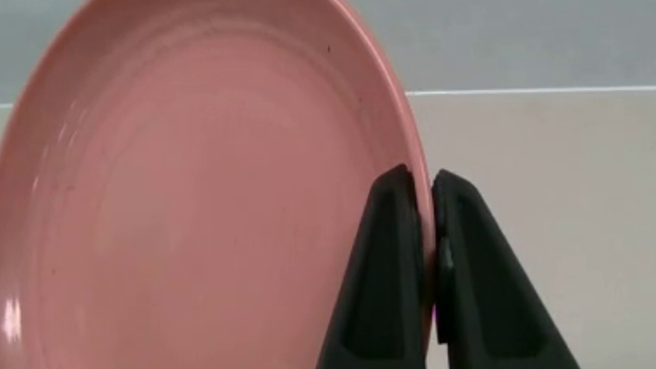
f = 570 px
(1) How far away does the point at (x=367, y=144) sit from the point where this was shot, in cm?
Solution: 13.9 centimetres
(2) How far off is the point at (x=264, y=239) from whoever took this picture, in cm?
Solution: 15.8 centimetres
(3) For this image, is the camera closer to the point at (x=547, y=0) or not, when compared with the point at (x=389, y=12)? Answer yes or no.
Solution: yes
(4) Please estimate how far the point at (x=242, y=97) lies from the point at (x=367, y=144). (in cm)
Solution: 4.6 centimetres
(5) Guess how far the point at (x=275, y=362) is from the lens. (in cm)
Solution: 15.0 centimetres
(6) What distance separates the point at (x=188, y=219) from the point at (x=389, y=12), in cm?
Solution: 51.8 centimetres
